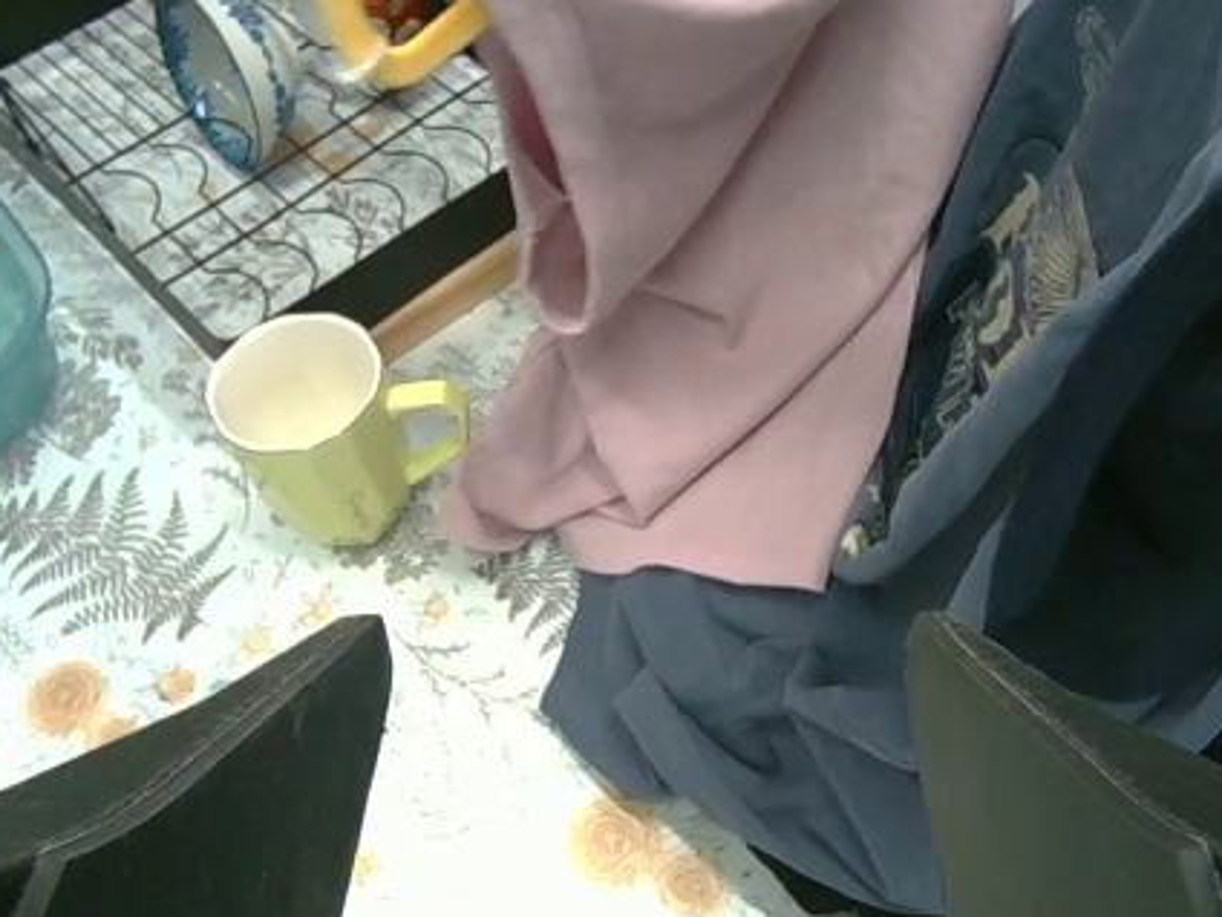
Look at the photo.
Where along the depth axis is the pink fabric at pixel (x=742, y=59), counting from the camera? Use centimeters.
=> approximately 38.2 centimeters
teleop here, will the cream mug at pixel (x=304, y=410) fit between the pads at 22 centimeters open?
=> yep
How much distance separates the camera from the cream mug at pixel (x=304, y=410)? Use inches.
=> approximately 21.9 inches
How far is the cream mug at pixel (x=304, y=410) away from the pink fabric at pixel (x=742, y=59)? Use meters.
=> approximately 0.287 meters
